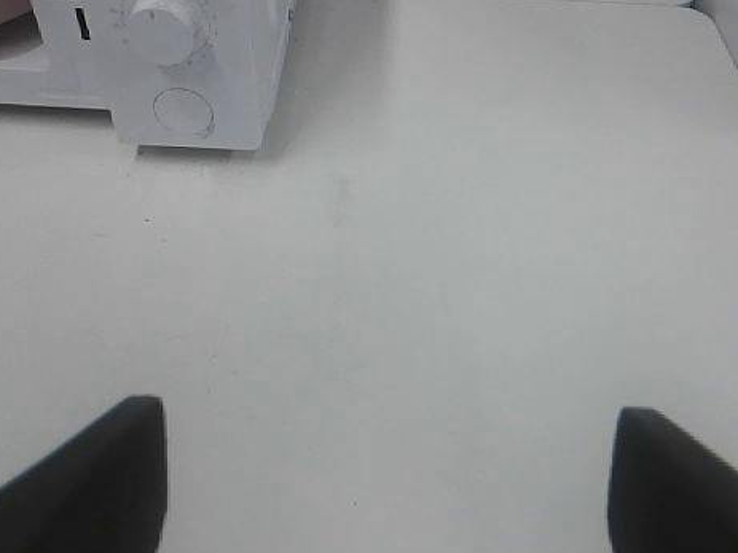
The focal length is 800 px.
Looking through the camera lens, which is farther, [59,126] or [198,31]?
[59,126]

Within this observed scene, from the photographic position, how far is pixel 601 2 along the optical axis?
647 millimetres

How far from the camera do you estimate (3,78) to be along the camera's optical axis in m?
0.512

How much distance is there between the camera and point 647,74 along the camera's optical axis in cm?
58.5

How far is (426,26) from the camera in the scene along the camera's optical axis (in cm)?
62.3

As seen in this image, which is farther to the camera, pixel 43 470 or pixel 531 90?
pixel 531 90

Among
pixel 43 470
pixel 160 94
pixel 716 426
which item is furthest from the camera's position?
pixel 160 94

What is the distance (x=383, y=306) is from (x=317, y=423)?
0.079m

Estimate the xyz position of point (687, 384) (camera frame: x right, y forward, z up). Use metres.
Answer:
(0.164, 0.408, -0.056)

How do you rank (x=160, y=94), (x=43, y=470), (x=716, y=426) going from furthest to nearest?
(x=160, y=94) > (x=716, y=426) > (x=43, y=470)

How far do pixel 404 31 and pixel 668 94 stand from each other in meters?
0.205

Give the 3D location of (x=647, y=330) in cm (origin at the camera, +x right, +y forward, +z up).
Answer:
(15.2, 43.0, -2.9)

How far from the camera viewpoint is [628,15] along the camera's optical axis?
25.04 inches

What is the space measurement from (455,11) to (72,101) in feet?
0.994

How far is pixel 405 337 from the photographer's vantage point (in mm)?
428

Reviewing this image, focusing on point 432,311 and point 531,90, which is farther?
point 531,90

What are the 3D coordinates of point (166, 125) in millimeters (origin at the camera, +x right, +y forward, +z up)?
(-124, 491, 93)

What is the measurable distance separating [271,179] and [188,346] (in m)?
0.135

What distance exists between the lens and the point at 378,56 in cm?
59.6

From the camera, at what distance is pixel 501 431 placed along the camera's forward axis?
39.1 cm

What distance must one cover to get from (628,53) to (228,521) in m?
0.452

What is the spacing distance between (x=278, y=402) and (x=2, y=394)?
0.444 feet

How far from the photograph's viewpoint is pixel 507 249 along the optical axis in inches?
18.46
